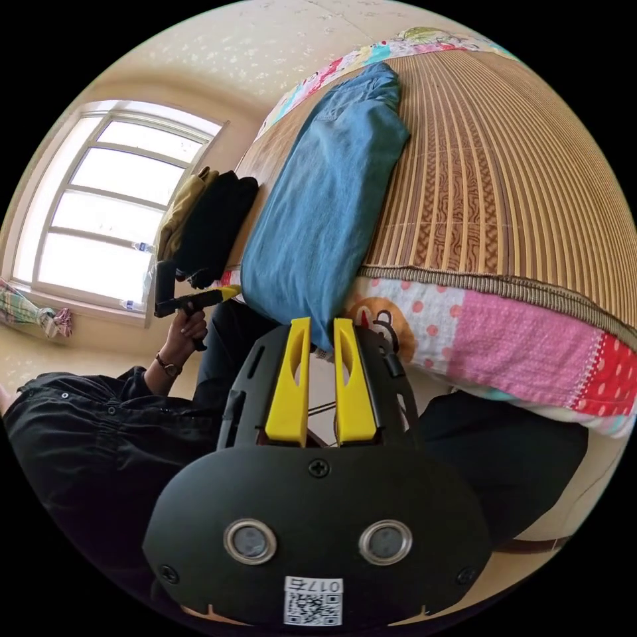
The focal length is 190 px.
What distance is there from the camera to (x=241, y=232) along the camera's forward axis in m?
0.488

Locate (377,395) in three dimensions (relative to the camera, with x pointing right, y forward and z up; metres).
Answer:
(0.023, 0.072, -0.029)

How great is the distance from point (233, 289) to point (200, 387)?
274 mm

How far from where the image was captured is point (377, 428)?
0.199ft

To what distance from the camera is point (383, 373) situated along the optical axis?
81mm

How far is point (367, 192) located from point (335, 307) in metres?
0.126

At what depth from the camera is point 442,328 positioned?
0.125 m

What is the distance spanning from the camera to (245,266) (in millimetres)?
354

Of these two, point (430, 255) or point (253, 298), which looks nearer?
point (430, 255)

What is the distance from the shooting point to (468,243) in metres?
0.107

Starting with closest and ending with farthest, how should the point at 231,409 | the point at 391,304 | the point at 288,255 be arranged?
the point at 231,409, the point at 391,304, the point at 288,255

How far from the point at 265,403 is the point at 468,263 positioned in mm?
154

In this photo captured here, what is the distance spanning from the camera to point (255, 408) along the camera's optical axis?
6.6cm

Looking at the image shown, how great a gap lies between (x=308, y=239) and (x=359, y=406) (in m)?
0.208

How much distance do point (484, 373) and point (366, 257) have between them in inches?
5.81

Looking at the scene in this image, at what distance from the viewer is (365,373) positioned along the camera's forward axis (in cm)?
8.1

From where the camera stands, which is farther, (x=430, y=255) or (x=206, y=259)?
(x=206, y=259)

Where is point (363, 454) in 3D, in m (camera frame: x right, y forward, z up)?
(0.013, 0.047, -0.038)

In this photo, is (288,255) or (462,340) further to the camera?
(288,255)

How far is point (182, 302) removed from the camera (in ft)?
1.053

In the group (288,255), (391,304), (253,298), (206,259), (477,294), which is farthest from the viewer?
(206,259)

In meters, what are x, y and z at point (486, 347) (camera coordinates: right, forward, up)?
(0.119, 0.102, -0.016)

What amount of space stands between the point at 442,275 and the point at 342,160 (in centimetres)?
19.3
